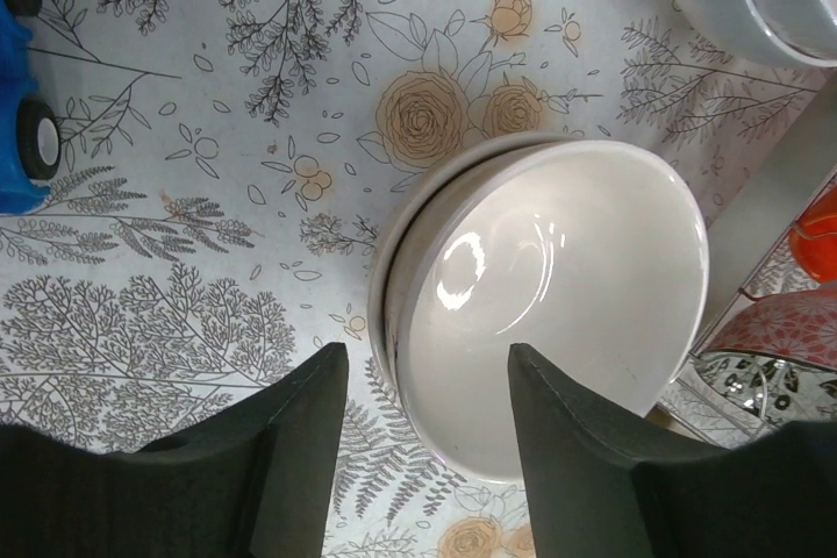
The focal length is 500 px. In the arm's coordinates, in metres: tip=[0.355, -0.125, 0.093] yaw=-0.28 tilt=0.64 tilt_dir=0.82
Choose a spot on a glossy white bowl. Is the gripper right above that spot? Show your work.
Glossy white bowl: pixel (550, 258)
Going straight down, the gripper lands at: (374, 274)
Error right in the image ~ 0.064 m
Error up in the image ~ 0.012 m
Image right, in the arm's axes = (cos(yaw), sin(yaw)) = (cos(-0.28), sin(-0.28)) = (0.961, -0.276)
Image up, in the arm's axes = (-sin(yaw), cos(yaw)) = (0.276, 0.961)
Move = error right * image right + error up * image up = 0.064 * (0.961, -0.276) + 0.012 * (0.276, 0.961) = (0.065, -0.006) m
New position = tip + move = (0.355, -0.125) + (0.065, -0.006) = (0.420, -0.131) m
Length of the move = sqrt(0.065**2 + (-0.006)**2) = 0.065 m
Lined up (within 0.02 m)? 0.065 >= 0.02, so no
